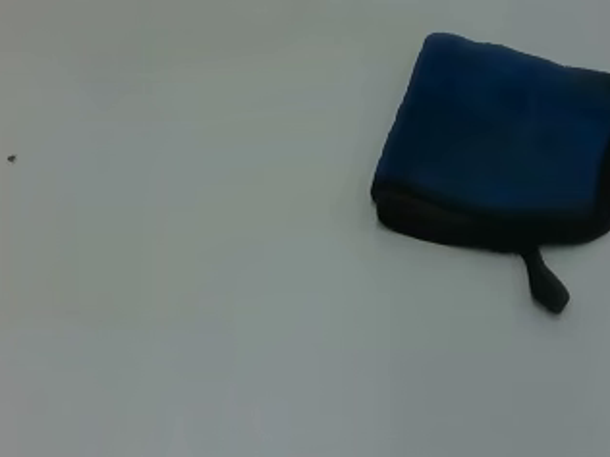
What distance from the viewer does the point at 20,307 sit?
1.777 ft

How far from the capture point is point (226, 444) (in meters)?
0.50

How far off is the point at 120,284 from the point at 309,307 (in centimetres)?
8.9

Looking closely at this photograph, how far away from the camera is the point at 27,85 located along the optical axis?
0.61 m

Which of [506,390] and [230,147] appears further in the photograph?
[230,147]

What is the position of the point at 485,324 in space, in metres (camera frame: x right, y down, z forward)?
(0.083, 0.044, 0.534)

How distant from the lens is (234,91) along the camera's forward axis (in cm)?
61.1

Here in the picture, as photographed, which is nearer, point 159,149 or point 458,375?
point 458,375

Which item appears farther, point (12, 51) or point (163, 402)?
point (12, 51)

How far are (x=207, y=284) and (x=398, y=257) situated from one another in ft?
0.30

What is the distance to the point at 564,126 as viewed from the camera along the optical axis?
0.57 metres

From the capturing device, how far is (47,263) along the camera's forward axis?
55.5 centimetres

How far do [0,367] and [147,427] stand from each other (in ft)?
0.24

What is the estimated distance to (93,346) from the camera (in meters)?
0.53

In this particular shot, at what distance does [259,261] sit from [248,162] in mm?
58

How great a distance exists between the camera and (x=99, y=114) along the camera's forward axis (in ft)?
1.98

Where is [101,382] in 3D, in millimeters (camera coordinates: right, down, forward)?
(-90, 69, 520)

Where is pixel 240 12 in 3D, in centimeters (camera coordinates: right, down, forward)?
(-3.5, -11.7, 64.1)

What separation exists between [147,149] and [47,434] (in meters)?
0.16

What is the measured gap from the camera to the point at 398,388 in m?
0.52

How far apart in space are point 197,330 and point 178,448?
58mm
